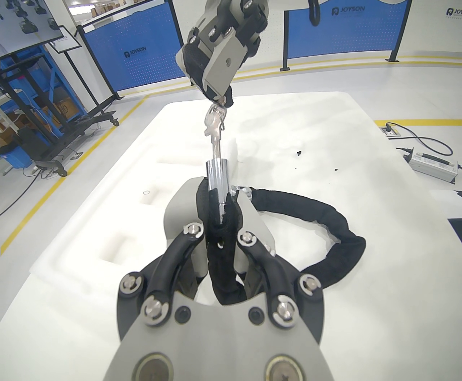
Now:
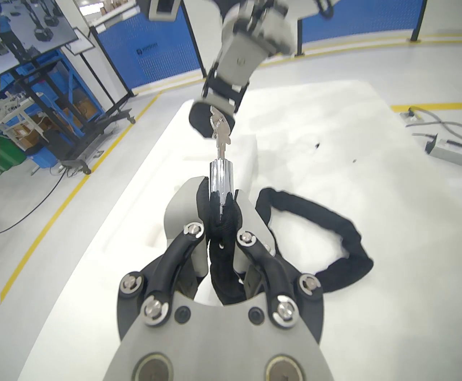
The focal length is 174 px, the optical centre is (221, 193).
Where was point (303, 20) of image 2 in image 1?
[289, 35]
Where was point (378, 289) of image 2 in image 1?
[368, 308]
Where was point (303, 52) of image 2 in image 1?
[288, 67]
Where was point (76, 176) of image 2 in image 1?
[51, 178]
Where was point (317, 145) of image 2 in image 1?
[299, 152]
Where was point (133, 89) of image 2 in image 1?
[119, 92]
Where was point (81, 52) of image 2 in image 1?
[65, 51]
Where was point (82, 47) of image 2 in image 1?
[67, 45]
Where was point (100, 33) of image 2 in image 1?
[88, 32]
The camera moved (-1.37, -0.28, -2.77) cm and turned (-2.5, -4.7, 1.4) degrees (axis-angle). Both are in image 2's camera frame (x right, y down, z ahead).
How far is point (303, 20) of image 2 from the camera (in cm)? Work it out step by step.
Same point in image 1: (289, 35)
Lens distortion: too large to triangulate
Depth ≈ 202.4 cm
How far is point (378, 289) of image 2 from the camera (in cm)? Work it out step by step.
Same point in image 1: (368, 308)
Lens distortion: too large to triangulate
Depth ≈ 18.3 cm
